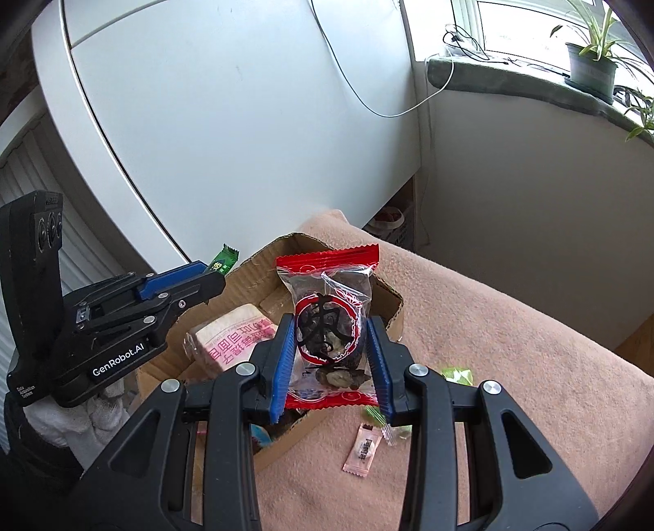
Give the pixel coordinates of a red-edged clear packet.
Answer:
(327, 323)

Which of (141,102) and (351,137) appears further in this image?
(351,137)

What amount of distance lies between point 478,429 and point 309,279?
0.323ft

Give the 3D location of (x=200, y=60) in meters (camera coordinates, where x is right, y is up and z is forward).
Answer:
(-0.141, 0.219, 0.186)

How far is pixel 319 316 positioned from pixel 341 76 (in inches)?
15.69

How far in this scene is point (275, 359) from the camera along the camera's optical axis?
0.083 m

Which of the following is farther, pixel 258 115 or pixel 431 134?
pixel 431 134

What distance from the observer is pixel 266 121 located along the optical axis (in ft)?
0.946

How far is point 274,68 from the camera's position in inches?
10.03

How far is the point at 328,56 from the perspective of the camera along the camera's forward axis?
301 mm

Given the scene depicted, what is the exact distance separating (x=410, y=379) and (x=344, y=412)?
165 millimetres

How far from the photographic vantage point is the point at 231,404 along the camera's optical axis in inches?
2.31

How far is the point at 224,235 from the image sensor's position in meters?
0.312

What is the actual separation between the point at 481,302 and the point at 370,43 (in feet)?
1.557

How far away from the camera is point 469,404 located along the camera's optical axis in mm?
61

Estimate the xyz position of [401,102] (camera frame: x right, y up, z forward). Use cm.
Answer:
(16.6, 35.6, 48.1)

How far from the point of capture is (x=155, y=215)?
0.229 m

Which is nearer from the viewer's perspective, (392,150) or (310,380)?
(310,380)
